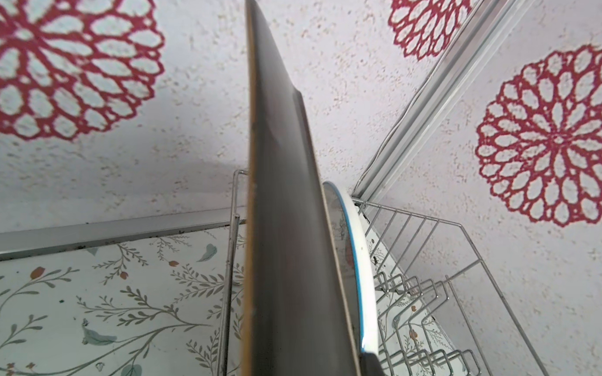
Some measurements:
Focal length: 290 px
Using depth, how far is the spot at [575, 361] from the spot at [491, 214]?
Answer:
Around 20.7cm.
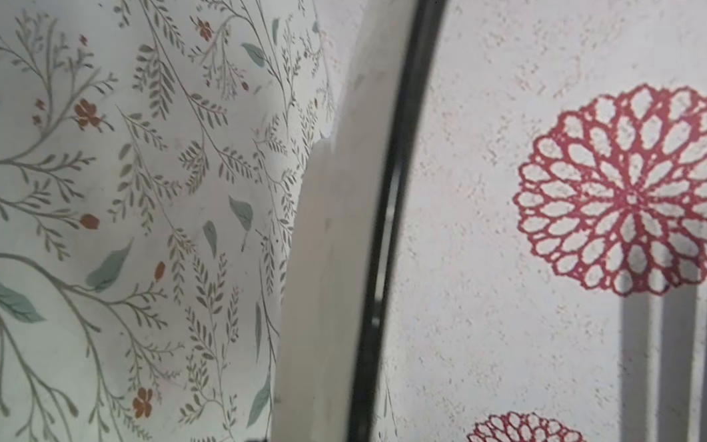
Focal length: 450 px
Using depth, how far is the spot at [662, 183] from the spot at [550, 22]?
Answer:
Around 18.1cm.
